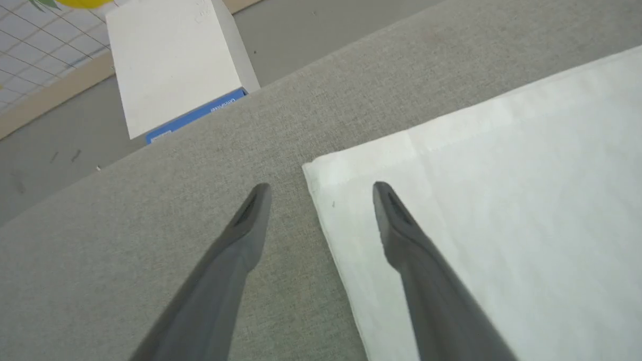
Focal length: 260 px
[INFO] estimated depth of the spot at x=429, y=119: 15.2 centimetres.
[INFO] viewer distance to the white box: 44.5 centimetres.
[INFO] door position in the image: No door in view.
[INFO] the spot at x=35, y=239 depth estimate: 18.4 centimetres.
